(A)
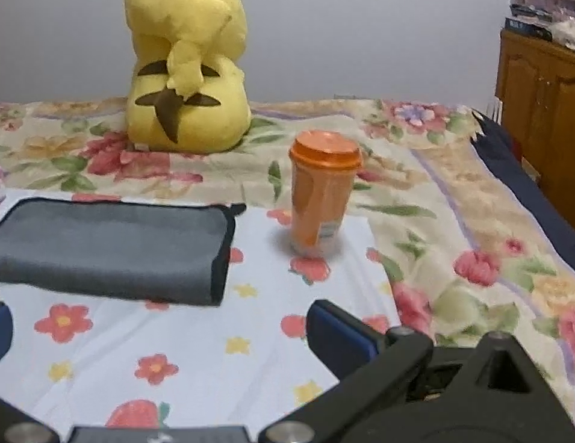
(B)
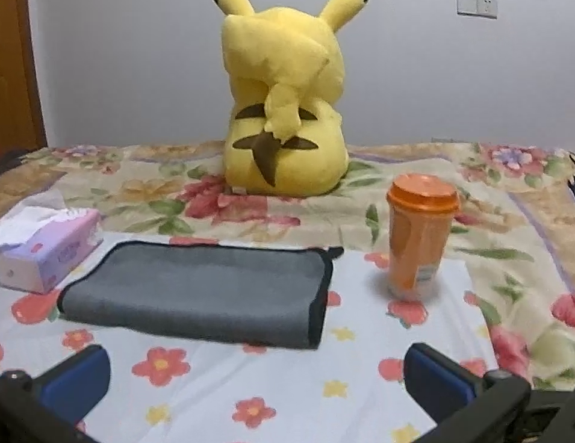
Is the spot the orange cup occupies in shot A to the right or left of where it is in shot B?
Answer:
Left.
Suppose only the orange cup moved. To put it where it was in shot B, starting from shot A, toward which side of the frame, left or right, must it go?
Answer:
Right.
